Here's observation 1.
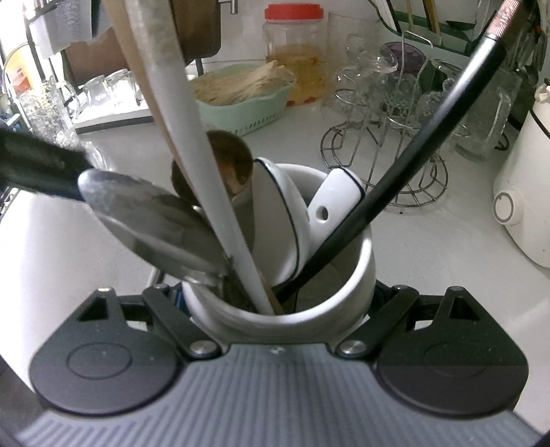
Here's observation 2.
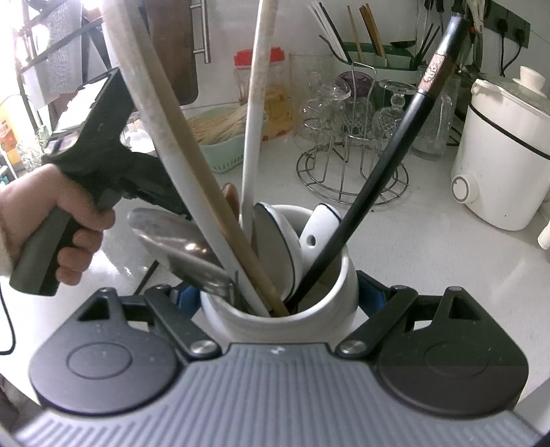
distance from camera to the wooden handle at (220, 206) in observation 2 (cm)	7.4
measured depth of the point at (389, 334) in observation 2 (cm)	6.1
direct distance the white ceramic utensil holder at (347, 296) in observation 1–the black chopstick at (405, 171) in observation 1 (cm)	4.2
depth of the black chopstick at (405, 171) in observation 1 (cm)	6.7
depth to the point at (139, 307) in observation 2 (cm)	7.7
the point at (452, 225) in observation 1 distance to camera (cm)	23.2
